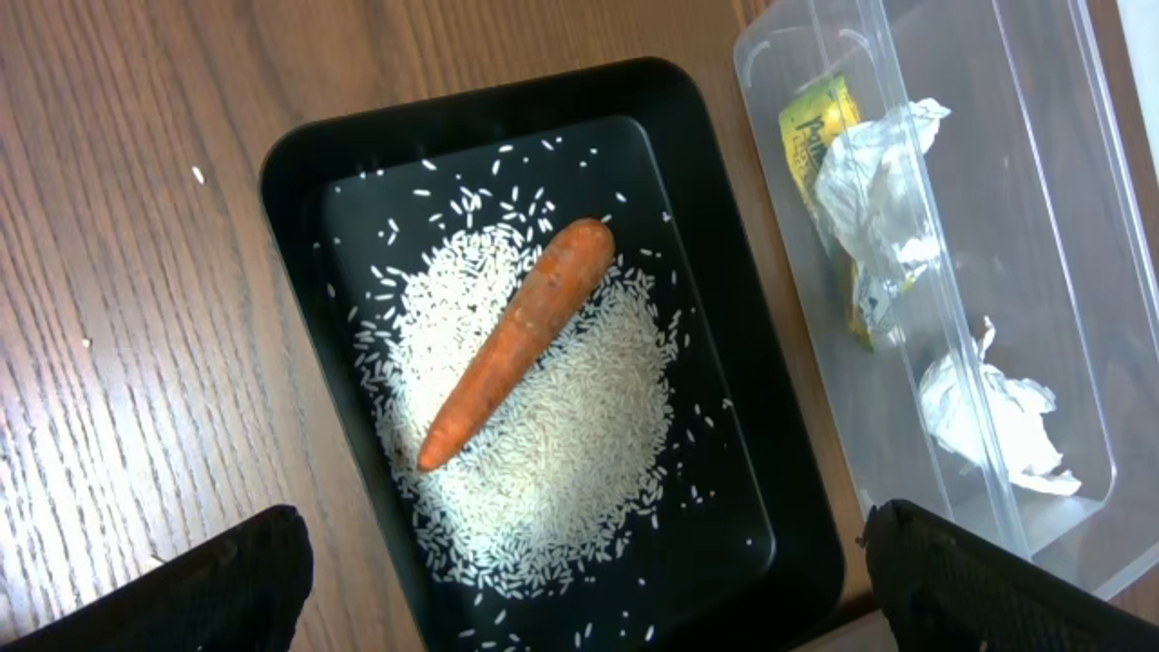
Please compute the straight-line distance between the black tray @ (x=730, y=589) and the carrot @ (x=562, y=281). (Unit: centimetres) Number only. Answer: 18.3
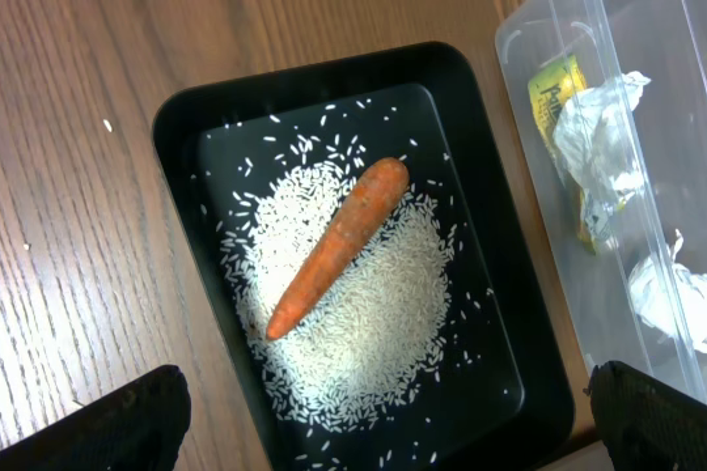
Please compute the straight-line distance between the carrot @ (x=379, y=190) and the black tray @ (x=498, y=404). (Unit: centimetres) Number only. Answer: 17.8
